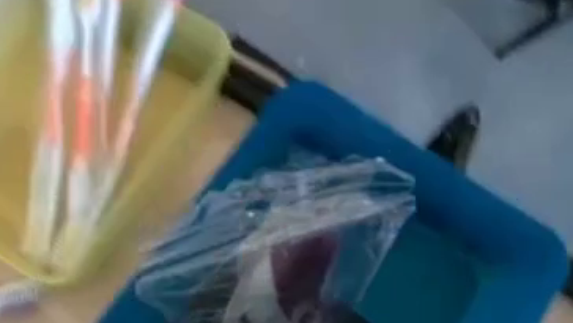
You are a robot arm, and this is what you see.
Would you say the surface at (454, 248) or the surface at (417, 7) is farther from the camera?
The surface at (417, 7).
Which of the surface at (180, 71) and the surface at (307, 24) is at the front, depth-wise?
The surface at (180, 71).
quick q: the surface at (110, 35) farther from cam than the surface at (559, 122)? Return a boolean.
False
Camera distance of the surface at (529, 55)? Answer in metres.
Approximately 1.51 m.
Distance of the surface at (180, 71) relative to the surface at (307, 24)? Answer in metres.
Approximately 1.15 m.
